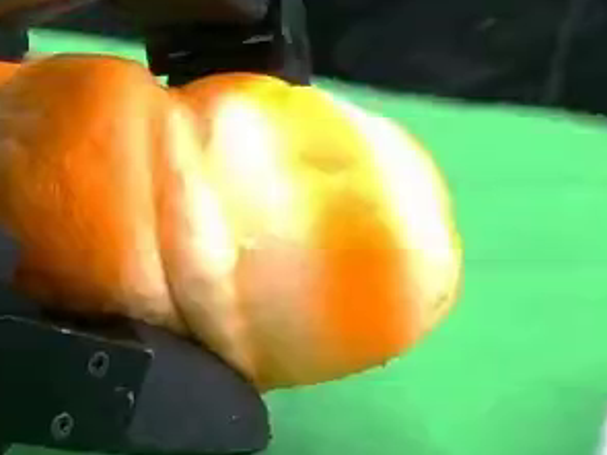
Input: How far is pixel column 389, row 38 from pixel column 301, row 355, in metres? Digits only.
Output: 0.670
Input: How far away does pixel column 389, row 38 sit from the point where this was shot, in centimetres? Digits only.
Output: 75.5
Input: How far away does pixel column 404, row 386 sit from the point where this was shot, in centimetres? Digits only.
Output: 22.8
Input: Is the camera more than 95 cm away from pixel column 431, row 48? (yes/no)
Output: no
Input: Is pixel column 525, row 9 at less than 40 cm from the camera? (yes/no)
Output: no
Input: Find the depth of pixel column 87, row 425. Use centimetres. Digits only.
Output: 9.3
